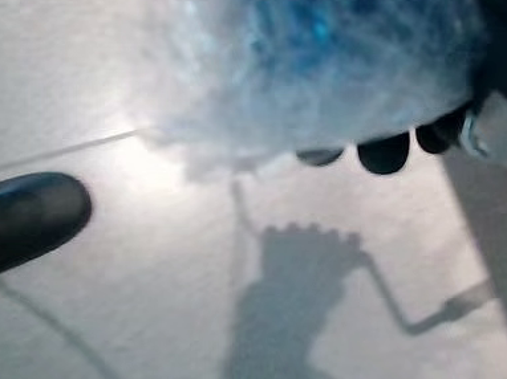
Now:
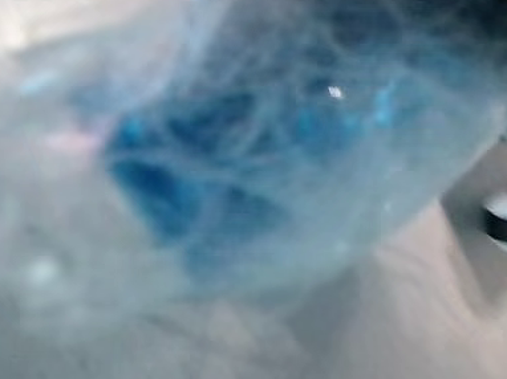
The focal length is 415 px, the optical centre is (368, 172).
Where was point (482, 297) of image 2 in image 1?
out of view
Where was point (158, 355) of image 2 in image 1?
out of view
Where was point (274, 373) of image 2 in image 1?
out of view
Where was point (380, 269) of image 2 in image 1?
out of view
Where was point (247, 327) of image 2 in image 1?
out of view
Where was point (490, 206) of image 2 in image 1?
out of view
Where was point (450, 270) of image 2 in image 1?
out of view
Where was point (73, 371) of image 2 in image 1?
out of view
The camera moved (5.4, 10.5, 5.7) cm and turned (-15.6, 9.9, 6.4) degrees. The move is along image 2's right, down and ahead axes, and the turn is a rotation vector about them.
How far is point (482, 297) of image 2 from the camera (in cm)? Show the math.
In image 1: out of view, so can't triangulate
Depth by eye ≈ 58.1 cm
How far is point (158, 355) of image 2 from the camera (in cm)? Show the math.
In image 1: out of view, so can't triangulate
Depth by eye ≈ 38.6 cm
